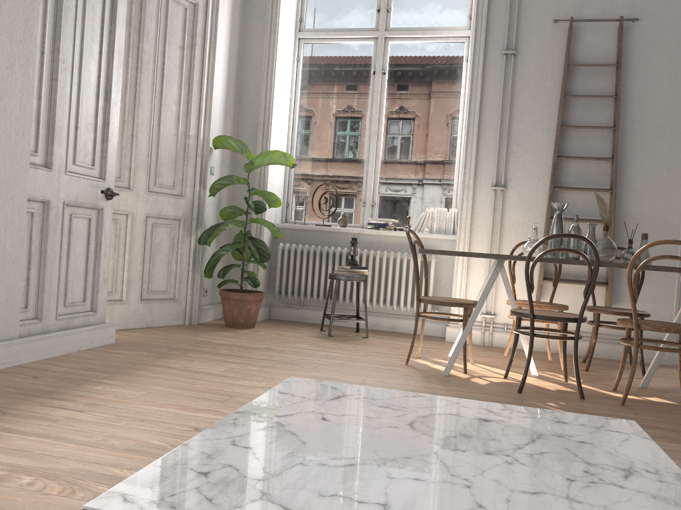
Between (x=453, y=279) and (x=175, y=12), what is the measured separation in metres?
3.18

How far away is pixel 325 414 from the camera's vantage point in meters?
1.24

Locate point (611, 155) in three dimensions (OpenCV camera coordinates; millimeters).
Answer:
(2235, -862, 4864)

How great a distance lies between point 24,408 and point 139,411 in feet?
1.46

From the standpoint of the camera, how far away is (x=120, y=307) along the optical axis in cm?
447

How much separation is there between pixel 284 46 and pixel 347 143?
1.11 metres

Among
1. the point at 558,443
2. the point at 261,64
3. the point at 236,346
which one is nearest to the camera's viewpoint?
the point at 558,443

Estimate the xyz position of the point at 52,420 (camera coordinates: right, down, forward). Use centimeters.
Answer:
(-111, 62, 228)

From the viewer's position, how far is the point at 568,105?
4940 millimetres

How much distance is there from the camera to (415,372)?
3.72 metres

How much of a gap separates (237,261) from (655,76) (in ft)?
12.9

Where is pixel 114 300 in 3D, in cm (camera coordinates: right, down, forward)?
(-170, 30, 444)

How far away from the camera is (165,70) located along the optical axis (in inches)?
183

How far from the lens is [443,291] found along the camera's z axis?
17.9 ft

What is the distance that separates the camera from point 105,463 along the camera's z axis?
1.89m

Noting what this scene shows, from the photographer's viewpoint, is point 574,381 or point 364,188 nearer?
point 574,381

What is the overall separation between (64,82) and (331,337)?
272 centimetres

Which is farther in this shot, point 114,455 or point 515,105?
point 515,105

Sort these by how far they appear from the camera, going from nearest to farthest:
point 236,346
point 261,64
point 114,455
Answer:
point 114,455
point 236,346
point 261,64

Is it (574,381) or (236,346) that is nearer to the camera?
(574,381)

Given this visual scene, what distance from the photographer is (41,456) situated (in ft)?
6.27

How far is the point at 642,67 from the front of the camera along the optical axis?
481 cm

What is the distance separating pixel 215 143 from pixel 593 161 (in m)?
3.19
